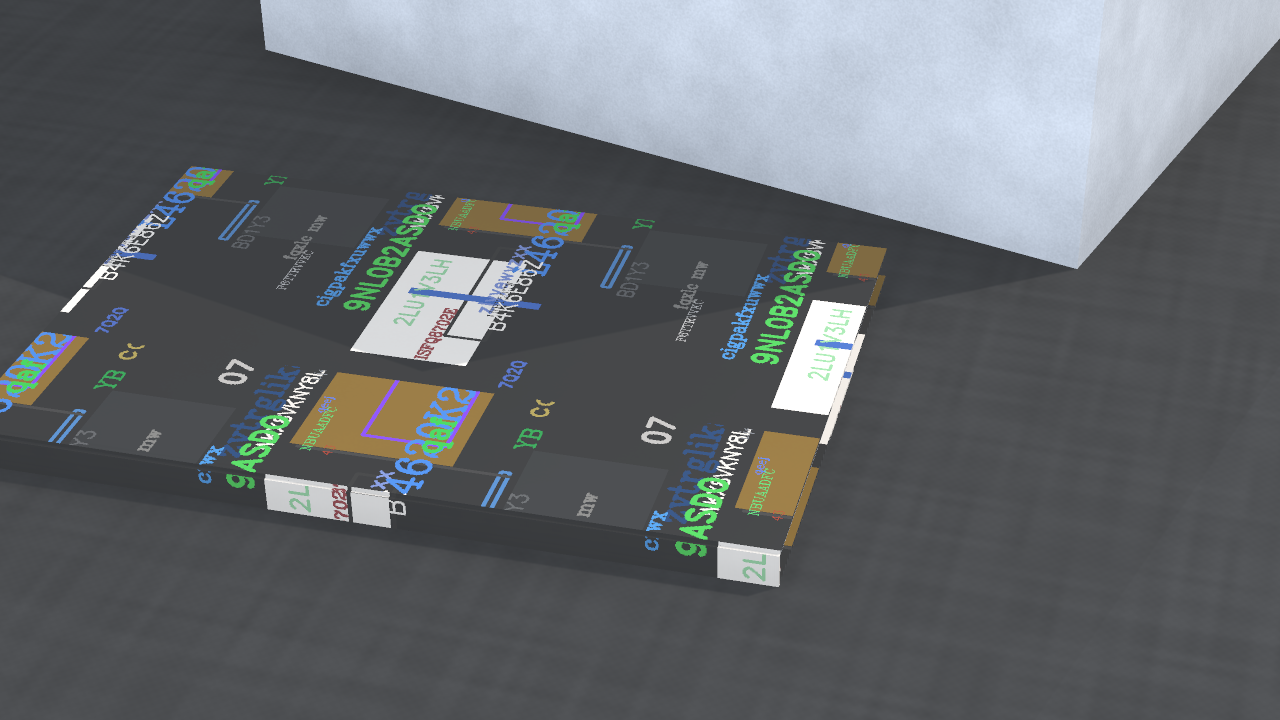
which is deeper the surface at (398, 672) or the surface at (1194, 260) The surface at (1194, 260).
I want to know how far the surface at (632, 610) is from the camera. 54.8 cm.
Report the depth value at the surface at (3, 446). 59.6 cm.
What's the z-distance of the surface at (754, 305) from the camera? 64.4 cm.
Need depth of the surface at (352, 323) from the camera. 63.9 cm.
